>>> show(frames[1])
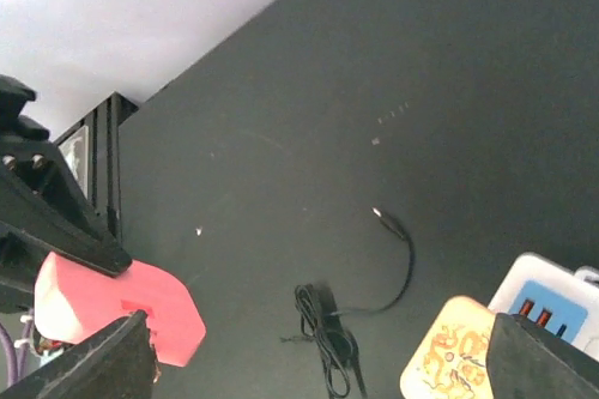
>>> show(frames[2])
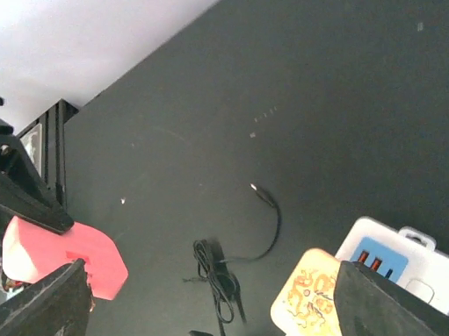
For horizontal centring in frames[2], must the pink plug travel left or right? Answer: right
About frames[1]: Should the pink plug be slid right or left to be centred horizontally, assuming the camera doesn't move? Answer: right
